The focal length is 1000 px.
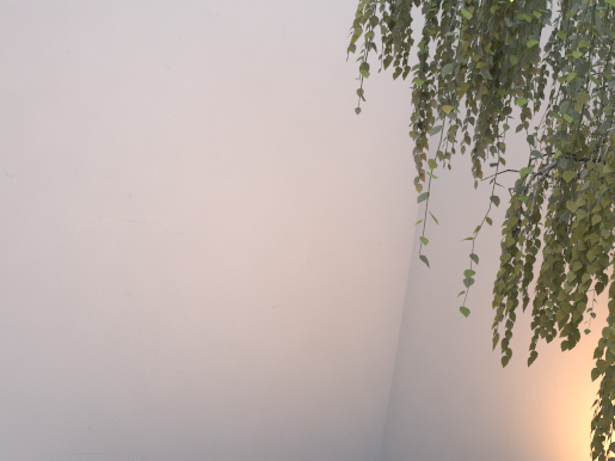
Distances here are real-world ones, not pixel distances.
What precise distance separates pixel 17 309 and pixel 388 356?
1599mm

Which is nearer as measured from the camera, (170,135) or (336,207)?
(170,135)

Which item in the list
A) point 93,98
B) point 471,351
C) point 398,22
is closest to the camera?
point 398,22

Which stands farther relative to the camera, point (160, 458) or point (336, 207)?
point (336, 207)

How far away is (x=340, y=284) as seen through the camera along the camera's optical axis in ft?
15.3

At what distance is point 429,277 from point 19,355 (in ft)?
5.53

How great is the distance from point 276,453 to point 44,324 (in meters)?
1.10

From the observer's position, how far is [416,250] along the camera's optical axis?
4.83 metres

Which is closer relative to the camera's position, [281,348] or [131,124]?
[131,124]

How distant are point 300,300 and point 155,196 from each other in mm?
757

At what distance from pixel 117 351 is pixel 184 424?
41cm

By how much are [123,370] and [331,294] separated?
0.93m

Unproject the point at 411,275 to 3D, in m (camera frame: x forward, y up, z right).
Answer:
(4.83, -0.21, 0.48)

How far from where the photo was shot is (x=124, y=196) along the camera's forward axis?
4156 mm

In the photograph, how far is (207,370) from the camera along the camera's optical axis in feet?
14.2

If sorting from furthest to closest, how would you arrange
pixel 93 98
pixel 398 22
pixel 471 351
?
1. pixel 471 351
2. pixel 93 98
3. pixel 398 22

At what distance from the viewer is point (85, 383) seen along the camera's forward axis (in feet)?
13.4

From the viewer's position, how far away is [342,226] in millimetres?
4649

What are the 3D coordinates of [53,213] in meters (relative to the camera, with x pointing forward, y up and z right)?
(4.03, 0.05, -0.86)

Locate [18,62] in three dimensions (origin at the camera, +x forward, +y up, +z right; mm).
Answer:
(3963, 565, -946)

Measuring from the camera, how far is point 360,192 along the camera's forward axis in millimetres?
4694

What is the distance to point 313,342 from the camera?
15.1 feet

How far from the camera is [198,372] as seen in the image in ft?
14.2
